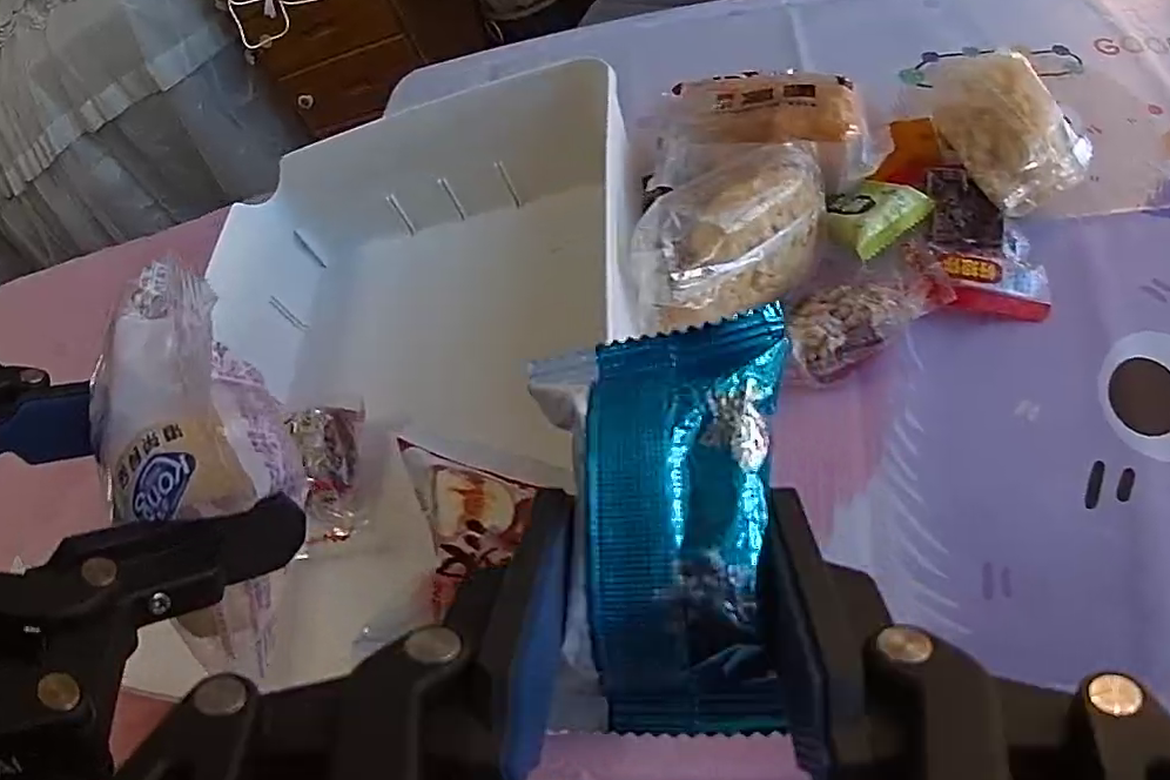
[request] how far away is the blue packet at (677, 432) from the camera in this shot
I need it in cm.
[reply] 11.4
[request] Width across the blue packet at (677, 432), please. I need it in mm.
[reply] 28
